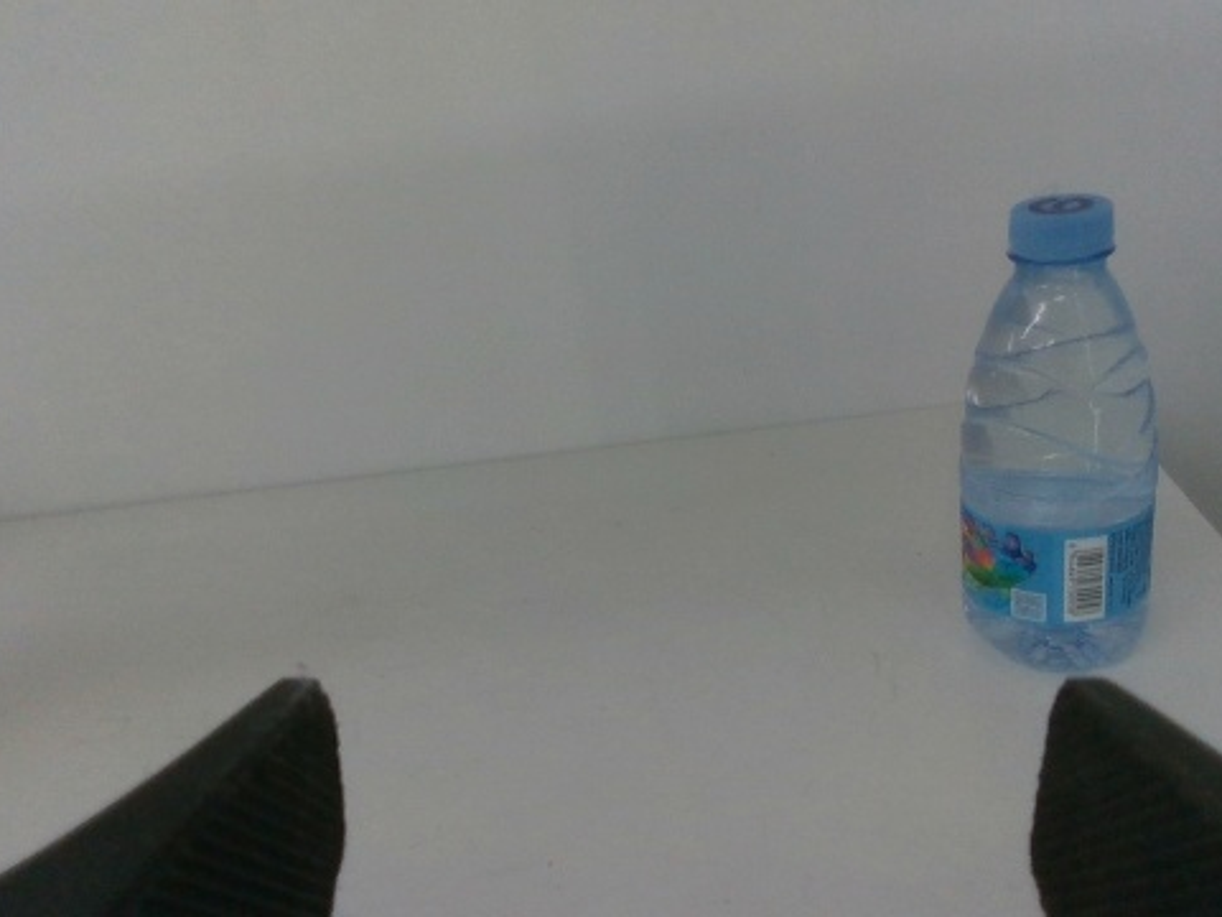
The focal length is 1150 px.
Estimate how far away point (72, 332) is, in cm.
64.4
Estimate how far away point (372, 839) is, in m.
0.39
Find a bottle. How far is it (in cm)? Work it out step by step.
Pixel: (1062, 459)
Edges: (1059, 197), (1059, 671)
Apparent span = 671 - 197 = 474 px
Physical span: about 16.4 cm
Depth = focal length * physical span / apparent span = 1150 * 16.4 / 474 = 39.8 cm
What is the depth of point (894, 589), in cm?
48.5
